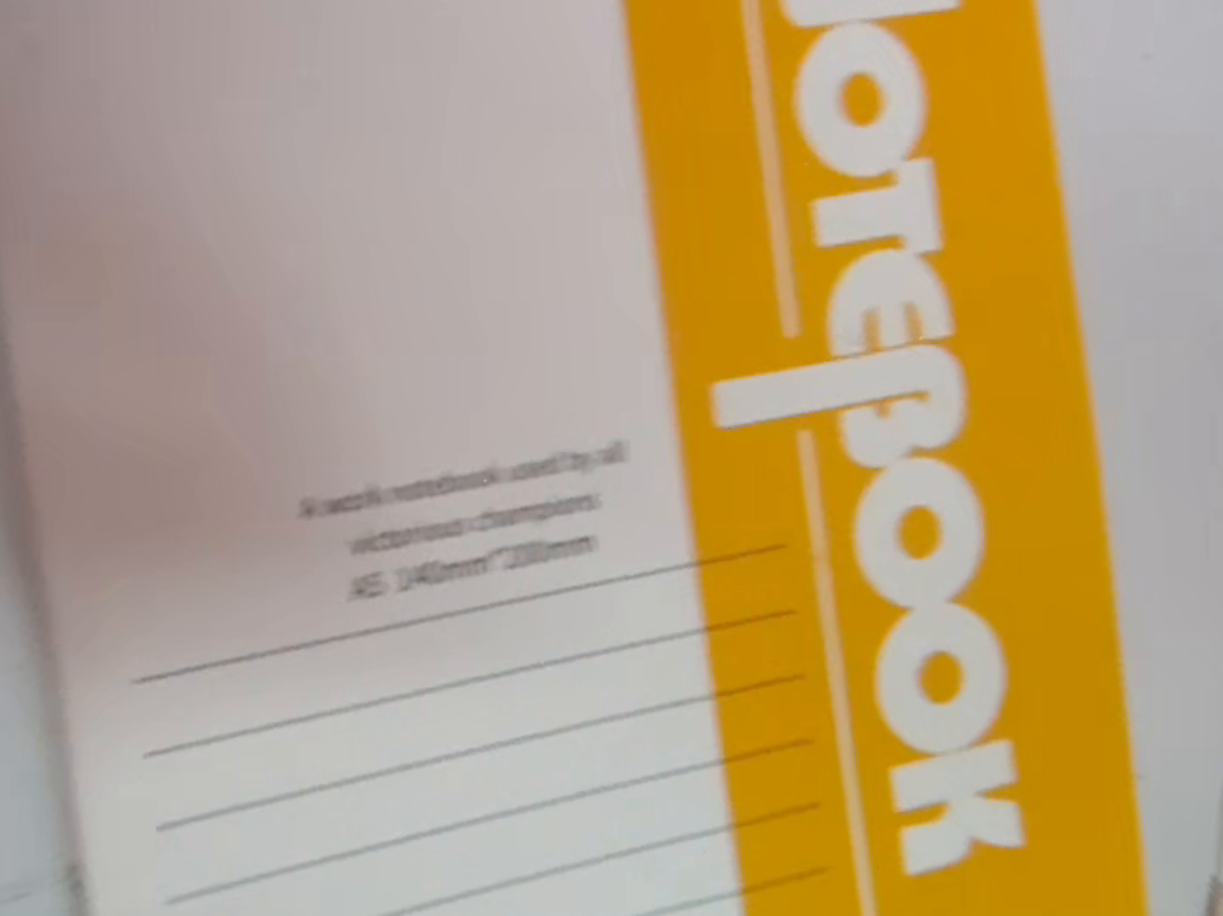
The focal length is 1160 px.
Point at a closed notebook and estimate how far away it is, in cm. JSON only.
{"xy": [496, 418], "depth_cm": 15.5}
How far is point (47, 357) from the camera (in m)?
0.138
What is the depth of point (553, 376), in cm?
15.6
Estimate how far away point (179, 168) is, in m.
0.145
